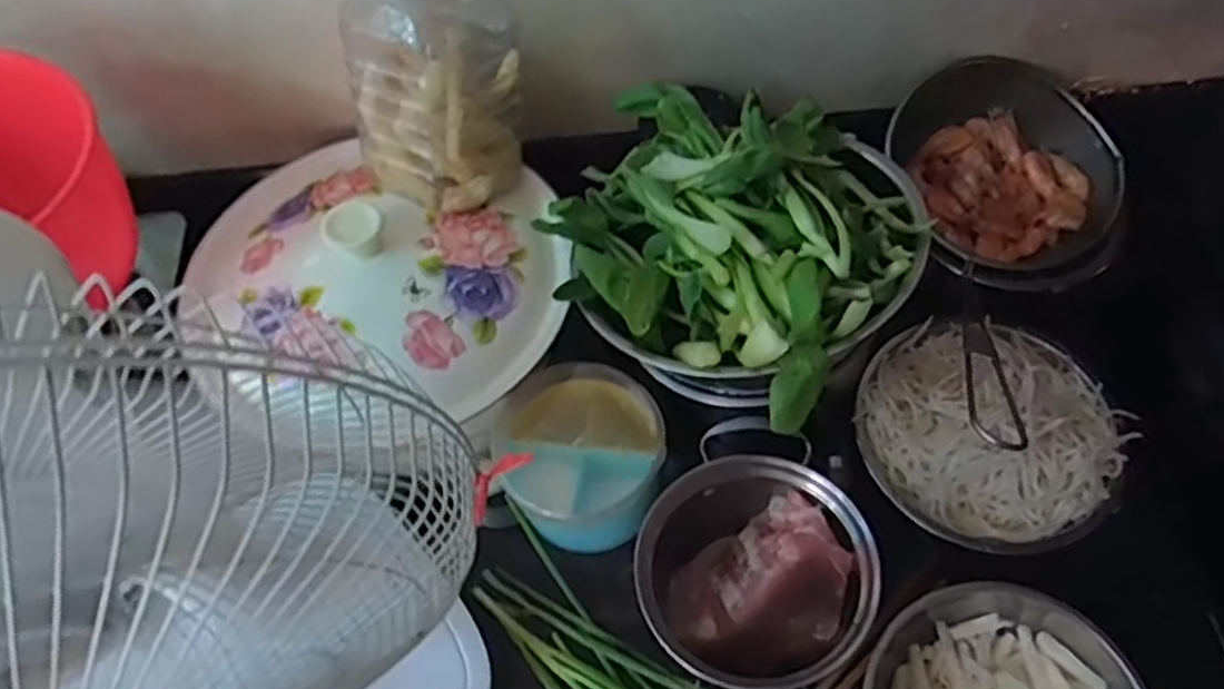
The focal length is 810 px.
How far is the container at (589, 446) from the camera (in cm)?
61.4
